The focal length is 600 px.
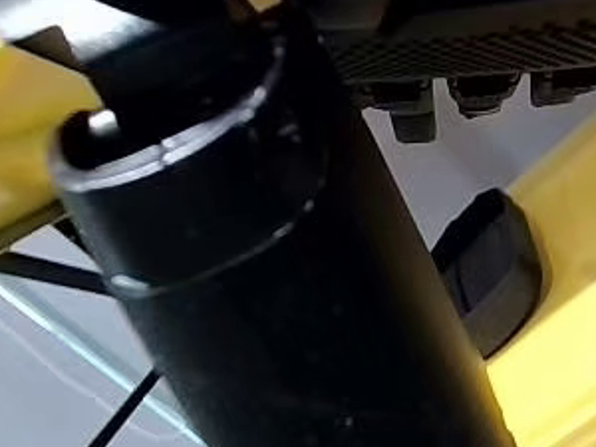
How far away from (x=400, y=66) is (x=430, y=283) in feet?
0.095

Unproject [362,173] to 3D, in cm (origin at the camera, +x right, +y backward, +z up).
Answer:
(0.7, -6.1, 0.5)

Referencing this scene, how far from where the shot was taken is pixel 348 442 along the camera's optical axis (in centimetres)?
6.5

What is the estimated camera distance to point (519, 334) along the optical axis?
40.6cm

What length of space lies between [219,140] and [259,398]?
0.027m

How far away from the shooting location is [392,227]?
0.206 ft

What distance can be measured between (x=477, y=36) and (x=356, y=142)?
0.85 inches

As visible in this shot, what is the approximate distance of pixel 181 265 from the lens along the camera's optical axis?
0.060 m

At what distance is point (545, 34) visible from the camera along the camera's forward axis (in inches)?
2.63

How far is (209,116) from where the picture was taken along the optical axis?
0.188 feet

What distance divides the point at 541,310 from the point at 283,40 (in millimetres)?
397

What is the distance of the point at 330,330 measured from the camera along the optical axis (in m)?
0.061

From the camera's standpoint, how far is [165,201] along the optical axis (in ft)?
0.190

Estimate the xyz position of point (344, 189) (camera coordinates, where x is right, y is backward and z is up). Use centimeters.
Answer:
(0.5, -5.9, 0.3)

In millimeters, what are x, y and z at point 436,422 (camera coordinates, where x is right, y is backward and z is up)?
(15, -66, -22)

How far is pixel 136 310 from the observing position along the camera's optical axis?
0.213 ft
